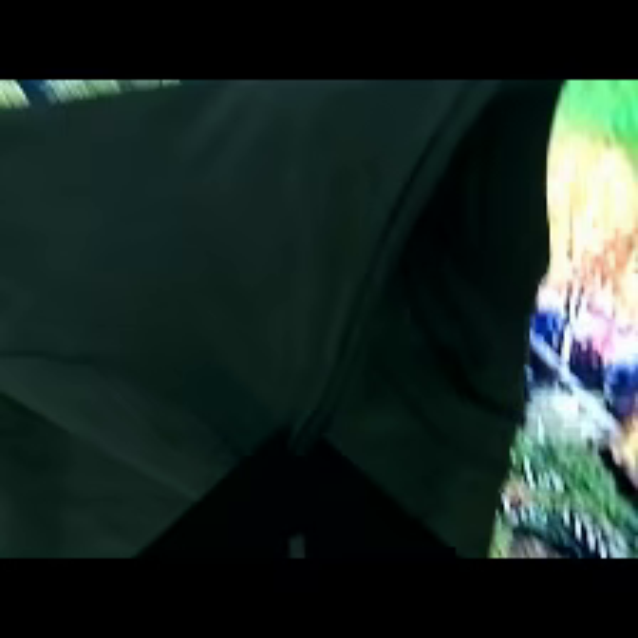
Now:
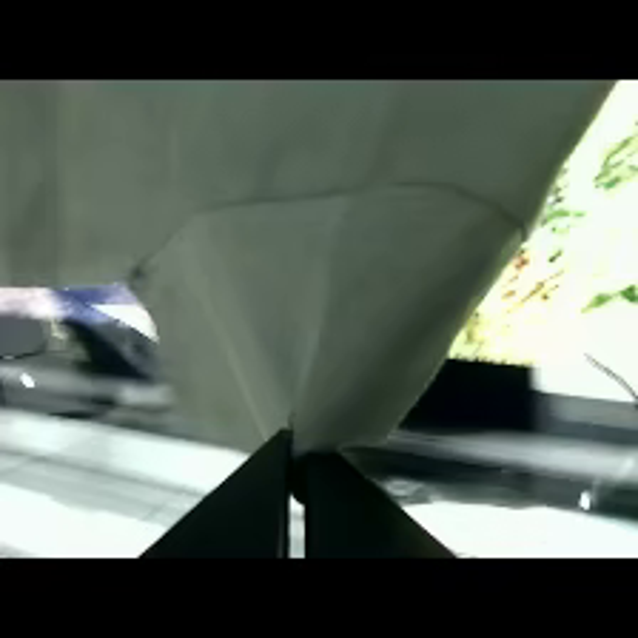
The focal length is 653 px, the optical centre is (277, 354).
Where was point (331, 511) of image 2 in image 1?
on the gripper
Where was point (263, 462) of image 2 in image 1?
on the gripper
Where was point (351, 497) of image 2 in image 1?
on the gripper
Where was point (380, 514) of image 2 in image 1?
on the gripper
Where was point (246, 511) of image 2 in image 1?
on the gripper
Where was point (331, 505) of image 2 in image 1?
on the gripper
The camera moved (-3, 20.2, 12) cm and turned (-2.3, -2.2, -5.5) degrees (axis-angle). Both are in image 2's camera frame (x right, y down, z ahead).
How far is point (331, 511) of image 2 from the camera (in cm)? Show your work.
Match in image 1: it moves with the camera, so can't triangulate
Estimated depth ≈ 11.9 cm
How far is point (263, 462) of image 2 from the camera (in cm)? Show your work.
Match in image 1: it moves with the camera, so can't triangulate
Estimated depth ≈ 14.2 cm
